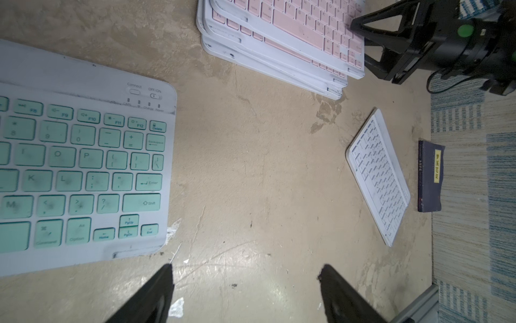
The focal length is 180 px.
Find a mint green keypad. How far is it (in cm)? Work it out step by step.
Pixel: (83, 163)
Edges: (88, 62), (88, 262)
Span in pixels = 262 - 62 = 200 px
Physical span ~ 14.8 cm
Distance = focal length * physical span / span in pixels = 180 * 14.8 / 200 = 13.3 cm
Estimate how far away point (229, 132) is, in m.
0.201
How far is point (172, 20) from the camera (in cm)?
17.0
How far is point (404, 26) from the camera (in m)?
0.231
